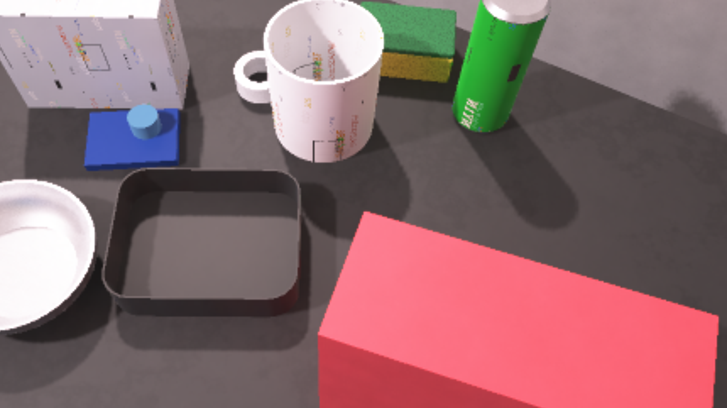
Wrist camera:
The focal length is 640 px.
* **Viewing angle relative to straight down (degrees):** 33 deg
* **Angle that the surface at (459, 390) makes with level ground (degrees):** 89 deg
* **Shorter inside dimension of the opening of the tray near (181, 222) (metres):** 0.115 m
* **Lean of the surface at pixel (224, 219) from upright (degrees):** 90 deg
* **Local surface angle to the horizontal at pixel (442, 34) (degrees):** 0 deg
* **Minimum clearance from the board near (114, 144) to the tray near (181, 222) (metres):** 0.025 m
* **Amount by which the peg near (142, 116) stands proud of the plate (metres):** 0.016 m
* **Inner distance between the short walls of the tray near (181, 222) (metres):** 0.145 m
